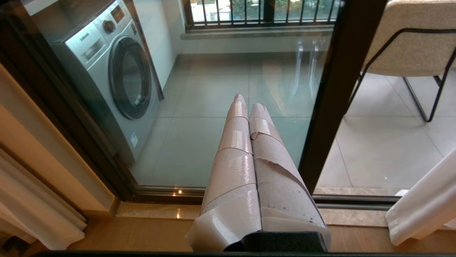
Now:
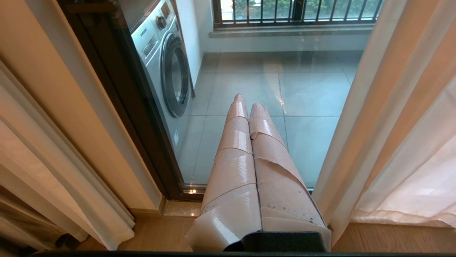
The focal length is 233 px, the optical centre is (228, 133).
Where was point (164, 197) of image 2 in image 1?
[117, 199]
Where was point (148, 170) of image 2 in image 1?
[95, 171]
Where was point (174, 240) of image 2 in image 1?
[123, 242]
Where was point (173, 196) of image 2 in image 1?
[126, 197]
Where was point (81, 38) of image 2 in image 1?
out of view
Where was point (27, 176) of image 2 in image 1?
out of view
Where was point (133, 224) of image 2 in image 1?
[84, 225]
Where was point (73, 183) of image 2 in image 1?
out of view
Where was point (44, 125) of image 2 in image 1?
out of view
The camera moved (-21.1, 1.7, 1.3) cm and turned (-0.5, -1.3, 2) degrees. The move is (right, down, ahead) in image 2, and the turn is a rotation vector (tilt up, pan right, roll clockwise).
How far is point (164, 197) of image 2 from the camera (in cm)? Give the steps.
In image 1: (117, 199)
Lens distortion: small
With the camera's turn undone = (117, 199) rotated by (0.5, 1.3, -2) degrees = (126, 200)
Parallax in x = 126 − 164 = -38 px
Pixels from centre = 126 − 228 = -102 px
Depth = (focal length × move right − pixels from centre × move ahead) ÷ parallax = (233 × (-21.1) − (-102) × 1.3) ÷ (-38) = (-4916.3 − (-132.6)) ÷ (-38) = -4783.7 ÷ (-38) = 125.9 cm
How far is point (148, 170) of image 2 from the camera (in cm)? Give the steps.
In image 1: (95, 171)
Lens distortion: small
With the camera's turn undone = (95, 171) rotated by (0.5, 1.3, -2) degrees = (103, 173)
Parallax in x = 103 − 148 = -45 px
Pixels from centre = 103 − 228 = -125 px
Depth = (focal length × move right − pixels from centre × move ahead) ÷ parallax = (233 × (-21.1) − (-125) × 1.3) ÷ (-45) = (-4916.3 − (-162.5)) ÷ (-45) = -4753.8 ÷ (-45) = 105.6 cm
